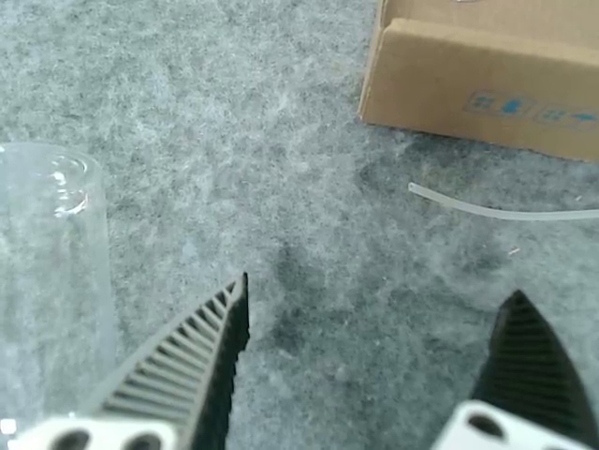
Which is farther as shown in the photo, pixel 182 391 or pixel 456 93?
pixel 456 93

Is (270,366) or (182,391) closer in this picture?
(182,391)

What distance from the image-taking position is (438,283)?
149 millimetres

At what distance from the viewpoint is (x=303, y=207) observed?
158 mm

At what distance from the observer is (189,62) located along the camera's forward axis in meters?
0.171

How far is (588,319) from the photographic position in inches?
5.60

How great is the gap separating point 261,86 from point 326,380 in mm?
113

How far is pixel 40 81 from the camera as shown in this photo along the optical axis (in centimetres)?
17.5

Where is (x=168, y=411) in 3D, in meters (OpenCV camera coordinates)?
(-0.025, 0.035, 0.082)

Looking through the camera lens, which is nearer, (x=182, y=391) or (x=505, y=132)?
(x=182, y=391)

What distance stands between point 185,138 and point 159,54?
0.038 m

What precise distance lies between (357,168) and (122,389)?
0.109 meters

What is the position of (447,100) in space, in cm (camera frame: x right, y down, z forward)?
(5.0, -4.4, 14.4)

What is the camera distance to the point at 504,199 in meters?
0.153

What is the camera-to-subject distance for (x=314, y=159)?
0.161 meters

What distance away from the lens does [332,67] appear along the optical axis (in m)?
0.167

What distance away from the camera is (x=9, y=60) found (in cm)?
17.6

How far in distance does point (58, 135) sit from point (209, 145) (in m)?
0.062

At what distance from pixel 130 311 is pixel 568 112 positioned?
0.540 ft

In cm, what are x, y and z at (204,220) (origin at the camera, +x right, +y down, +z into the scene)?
(-3.6, -0.4, 16.0)
